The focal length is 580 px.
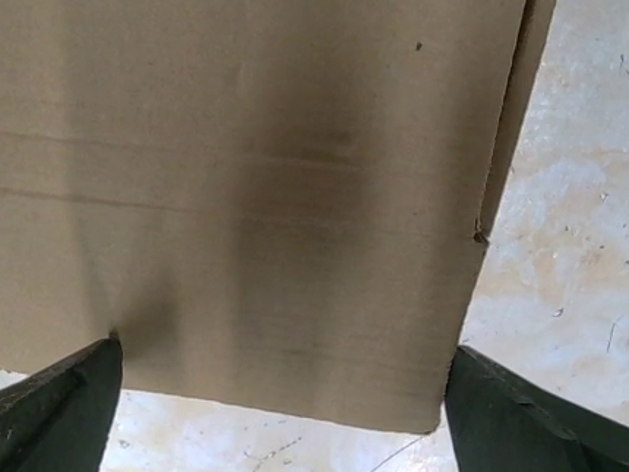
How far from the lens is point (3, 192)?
12.6cm

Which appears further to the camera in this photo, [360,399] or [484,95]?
[360,399]

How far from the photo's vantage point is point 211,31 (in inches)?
4.31

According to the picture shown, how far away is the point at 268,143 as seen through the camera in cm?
11.7

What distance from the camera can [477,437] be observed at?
12.0cm

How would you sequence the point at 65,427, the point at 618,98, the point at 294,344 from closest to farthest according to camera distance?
the point at 65,427 < the point at 294,344 < the point at 618,98

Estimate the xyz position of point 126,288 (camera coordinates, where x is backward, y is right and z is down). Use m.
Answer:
(-0.134, -0.045, 0.012)

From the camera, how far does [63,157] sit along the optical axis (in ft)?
0.398

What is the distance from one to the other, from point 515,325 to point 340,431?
8.3cm

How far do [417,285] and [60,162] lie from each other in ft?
0.268

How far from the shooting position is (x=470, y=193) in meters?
0.117

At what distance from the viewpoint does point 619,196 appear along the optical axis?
7.42 inches

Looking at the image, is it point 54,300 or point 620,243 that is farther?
point 620,243

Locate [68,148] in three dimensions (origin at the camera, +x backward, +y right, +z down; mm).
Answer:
(-121, -52, -19)

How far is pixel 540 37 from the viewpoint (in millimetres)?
107

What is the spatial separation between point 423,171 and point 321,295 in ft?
0.117

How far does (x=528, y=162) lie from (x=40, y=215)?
0.144 metres

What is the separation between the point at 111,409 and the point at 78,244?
4.2cm

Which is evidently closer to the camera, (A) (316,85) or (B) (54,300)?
(A) (316,85)

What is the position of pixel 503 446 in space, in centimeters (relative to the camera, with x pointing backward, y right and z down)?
(-10.6, 3.5, 3.9)

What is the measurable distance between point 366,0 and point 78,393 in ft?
0.310

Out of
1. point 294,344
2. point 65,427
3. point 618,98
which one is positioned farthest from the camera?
point 618,98

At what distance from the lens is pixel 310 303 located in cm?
13.0
